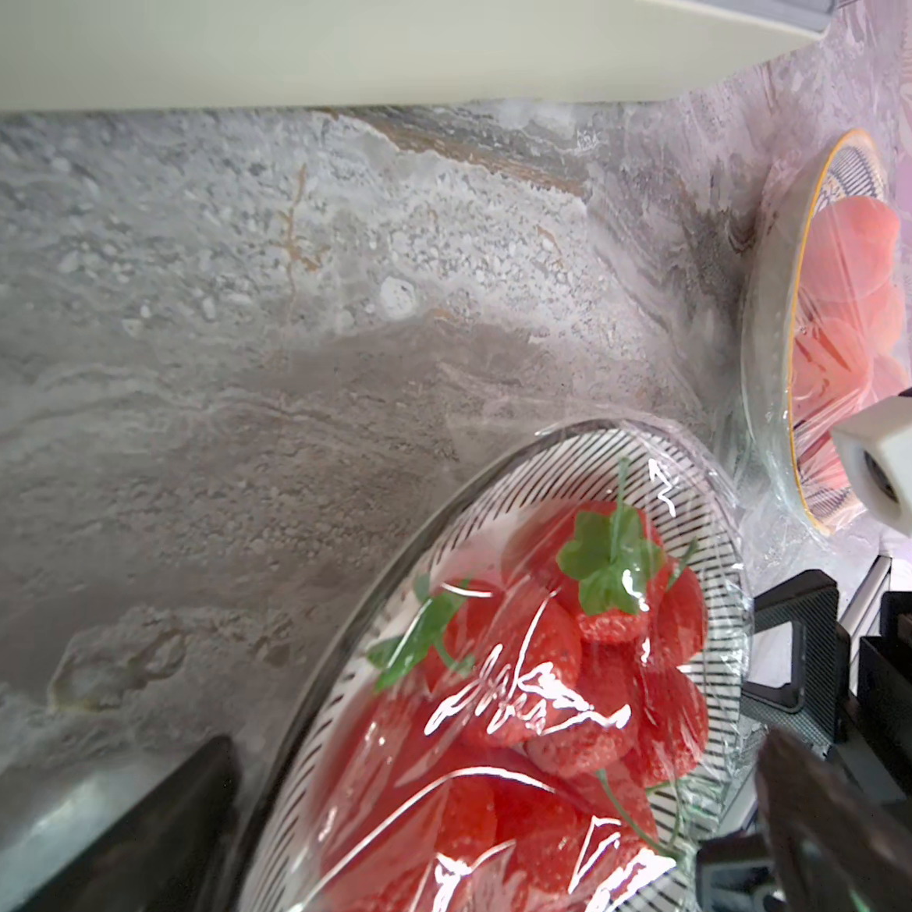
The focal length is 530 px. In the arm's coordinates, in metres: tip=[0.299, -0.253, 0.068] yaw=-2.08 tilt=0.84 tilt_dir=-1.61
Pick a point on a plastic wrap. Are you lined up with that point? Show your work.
Plastic wrap: pixel (823, 290)
Where the gripper would land, going straight down: (411, 693)
Offset right in the picture ≈ 0.249 m
Offset up in the picture ≈ 0.107 m
Picture right, in the arm's axes = (cos(yaw), sin(yaw)) = (cos(-2.08), sin(-2.08)) = (-0.487, -0.873)
Picture up, in the arm's axes = (-sin(yaw), cos(yaw)) = (0.873, -0.487)
Move = offset right × picture right + offset up × picture up = 0.249 × (-0.487, -0.873) + 0.107 × (0.873, -0.487) = (-0.028, -0.269) m
New position = tip + move = (0.299, -0.253) + (-0.028, -0.269) = (0.271, -0.522) m
Distance to move = √((-0.028)² + (-0.269)²) = 0.270 m
Lined up (within 0.02 m)? 0.270 ≥ 0.02, so no
